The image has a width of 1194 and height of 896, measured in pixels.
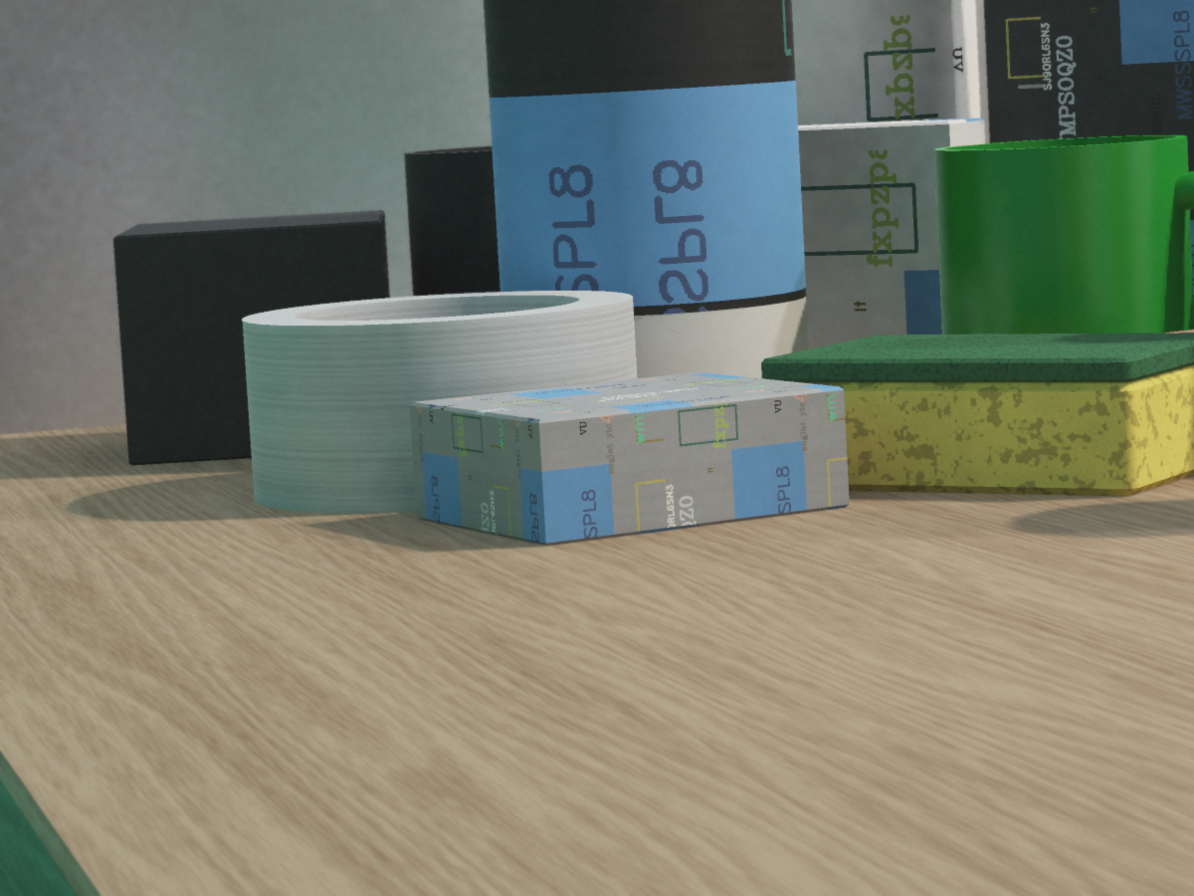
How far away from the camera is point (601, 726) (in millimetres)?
603

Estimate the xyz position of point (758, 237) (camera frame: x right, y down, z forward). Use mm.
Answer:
(45, -59, 998)

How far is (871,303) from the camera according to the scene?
1.09 meters

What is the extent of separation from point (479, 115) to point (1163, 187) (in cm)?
364.6

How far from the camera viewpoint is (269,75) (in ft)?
15.05

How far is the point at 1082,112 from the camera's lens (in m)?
1.09

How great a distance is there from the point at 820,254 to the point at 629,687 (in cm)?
47.3

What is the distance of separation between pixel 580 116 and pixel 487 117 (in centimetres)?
363.7

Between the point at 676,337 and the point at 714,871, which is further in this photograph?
the point at 676,337

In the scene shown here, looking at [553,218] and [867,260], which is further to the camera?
[867,260]

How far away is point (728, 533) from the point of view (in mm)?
833

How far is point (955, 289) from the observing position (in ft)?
3.29

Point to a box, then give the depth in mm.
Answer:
(205,308), 1046 mm

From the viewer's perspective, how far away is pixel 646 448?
83.8 centimetres

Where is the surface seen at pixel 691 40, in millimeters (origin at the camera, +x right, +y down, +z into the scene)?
(26, -112, 982)

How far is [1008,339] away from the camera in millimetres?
921

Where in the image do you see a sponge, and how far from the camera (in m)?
(1009, 410), 0.869 m

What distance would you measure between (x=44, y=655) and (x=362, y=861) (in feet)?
0.71

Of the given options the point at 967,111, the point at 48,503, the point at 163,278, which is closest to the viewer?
the point at 48,503
